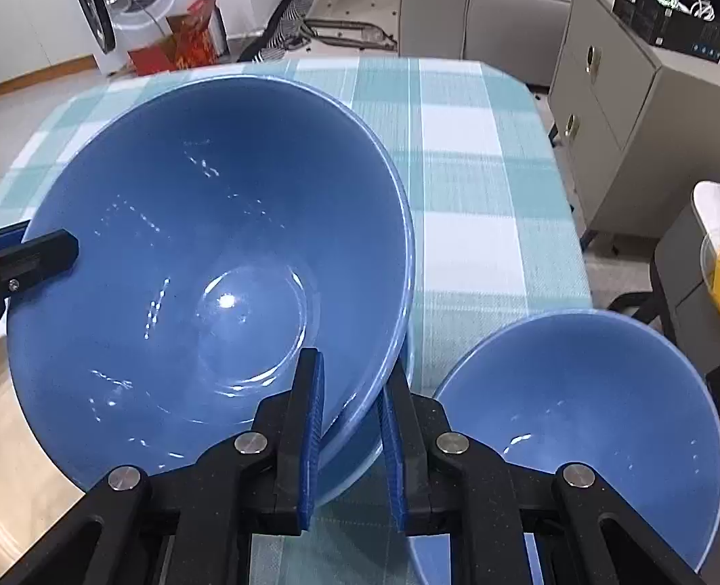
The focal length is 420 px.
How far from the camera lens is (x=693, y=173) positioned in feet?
1.707

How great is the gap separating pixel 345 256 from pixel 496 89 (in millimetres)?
374

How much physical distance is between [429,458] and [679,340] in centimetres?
61.4

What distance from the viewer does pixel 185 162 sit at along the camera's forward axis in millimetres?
176

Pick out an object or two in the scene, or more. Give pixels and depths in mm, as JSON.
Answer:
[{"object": "checked desk", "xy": [477, 200], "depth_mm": 336}, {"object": "smaller blue bowl", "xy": [579, 424], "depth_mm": 210}, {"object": "large blue bowl", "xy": [193, 282], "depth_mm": 197}]

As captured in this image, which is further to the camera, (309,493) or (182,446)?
(182,446)

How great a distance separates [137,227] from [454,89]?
0.377m

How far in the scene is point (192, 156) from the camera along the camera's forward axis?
17.5 cm

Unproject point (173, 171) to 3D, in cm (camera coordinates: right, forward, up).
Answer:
(-8.9, 17.7, 5.6)

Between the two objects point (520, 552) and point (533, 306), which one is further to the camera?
point (533, 306)

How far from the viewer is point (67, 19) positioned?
3.889ft

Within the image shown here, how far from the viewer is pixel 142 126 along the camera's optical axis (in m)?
0.159

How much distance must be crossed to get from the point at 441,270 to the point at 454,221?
4.9 centimetres

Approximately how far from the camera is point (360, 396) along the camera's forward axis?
10.5cm

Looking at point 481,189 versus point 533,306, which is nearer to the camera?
point 533,306

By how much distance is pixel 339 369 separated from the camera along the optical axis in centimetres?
14.5

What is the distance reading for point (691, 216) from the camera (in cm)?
44.8

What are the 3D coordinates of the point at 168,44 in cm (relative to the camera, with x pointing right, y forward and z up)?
(-60.4, 104.1, 77.5)
